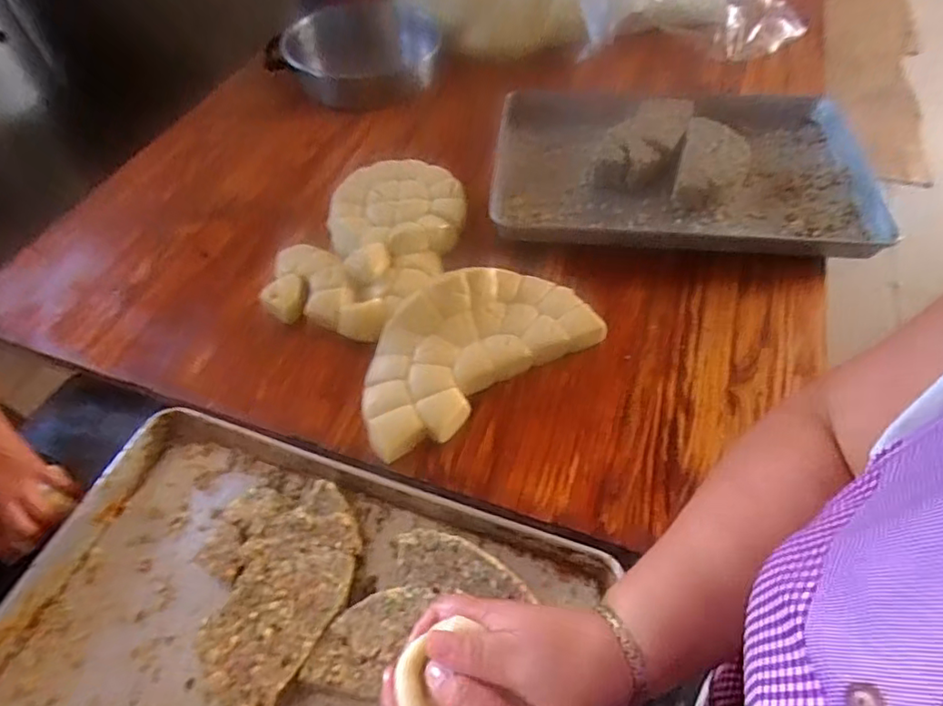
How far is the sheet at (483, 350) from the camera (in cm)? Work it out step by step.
Opposite edges: (369, 446), (588, 304)
Real span ≈ 33.7 cm
Span in pixels = √((588 − 369)² + (446 − 304)²) = 261 px
Focal length ≈ 570 px
Distance = focal length × real span ÷ span in pixels = 570 × 33.7 ÷ 261 = 73.6 cm
